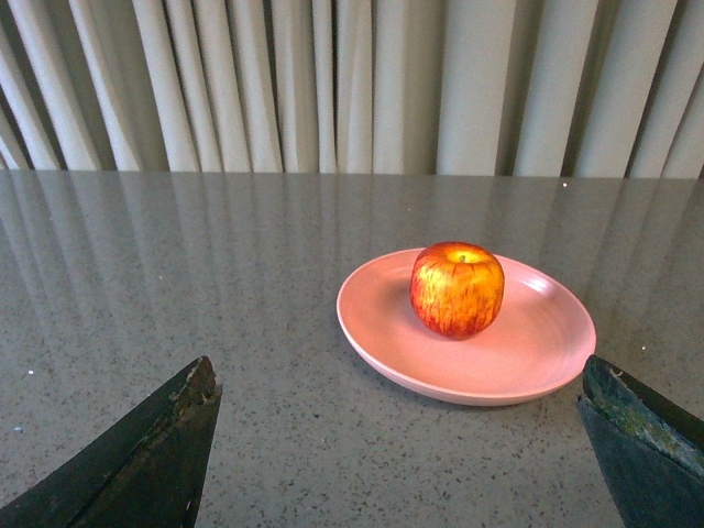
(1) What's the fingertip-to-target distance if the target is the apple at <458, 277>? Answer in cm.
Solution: About 21.9 centimeters.
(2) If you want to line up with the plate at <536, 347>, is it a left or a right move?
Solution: Right.
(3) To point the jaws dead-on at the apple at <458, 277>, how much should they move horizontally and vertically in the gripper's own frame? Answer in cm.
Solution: 6.7 centimeters to the right and 9.0 centimeters down.
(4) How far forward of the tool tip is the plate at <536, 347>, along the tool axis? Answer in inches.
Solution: About 7.1 inches.
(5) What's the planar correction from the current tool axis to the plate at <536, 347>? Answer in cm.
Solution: 13.2 centimeters to the right and 14.7 centimeters down.
